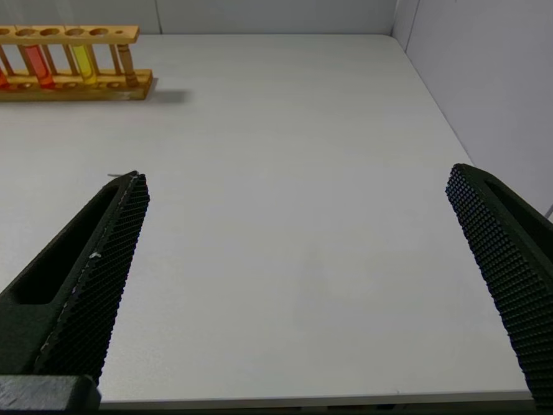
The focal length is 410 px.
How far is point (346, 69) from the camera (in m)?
0.688
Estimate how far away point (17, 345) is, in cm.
6.1
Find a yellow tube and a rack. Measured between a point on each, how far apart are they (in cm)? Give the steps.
Yellow tube: at (83, 62), depth ≈ 56.4 cm
Rack: at (20, 81), depth ≈ 55.2 cm
Offset across the image ≈ 8.7 cm
Depth offset = 56.4 - 55.2 = 1.2 cm
Straight-line distance = √(offset across the image² + depth offset²) = √(8.7² + 1.2²) = 8.8 cm
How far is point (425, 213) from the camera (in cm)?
42.1
